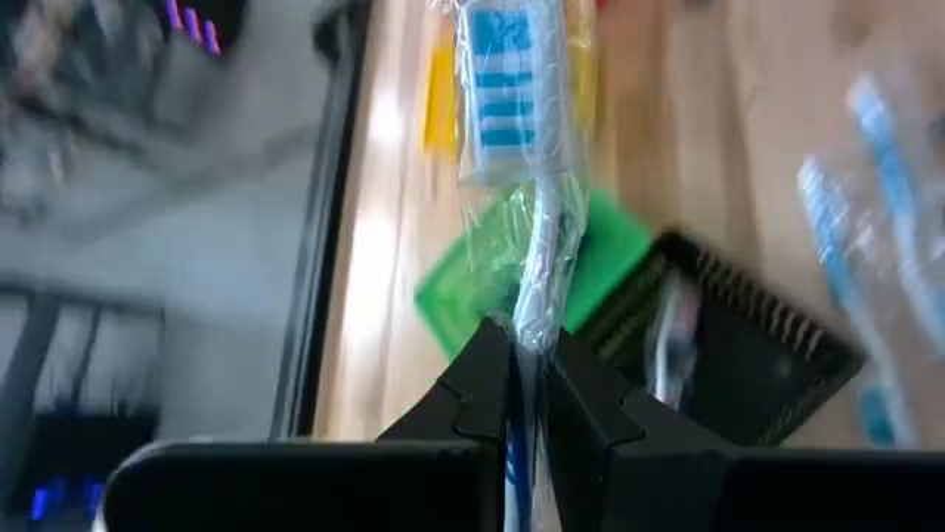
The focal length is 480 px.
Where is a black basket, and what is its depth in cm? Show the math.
Position in the image: (775, 364)
Endpoints: (691, 392), (762, 287)
Span in pixels = sqrt((762 - 691)^2 + (392 - 287)^2) = 127 px
Actual span: about 7.5 cm
Depth = focal length * actual span / span in pixels = 480 * 7.5 / 127 = 28.3 cm
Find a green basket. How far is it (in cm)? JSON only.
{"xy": [451, 302], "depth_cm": 38.8}
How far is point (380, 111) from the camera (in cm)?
60.9
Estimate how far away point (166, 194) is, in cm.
343.0
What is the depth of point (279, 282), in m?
2.48
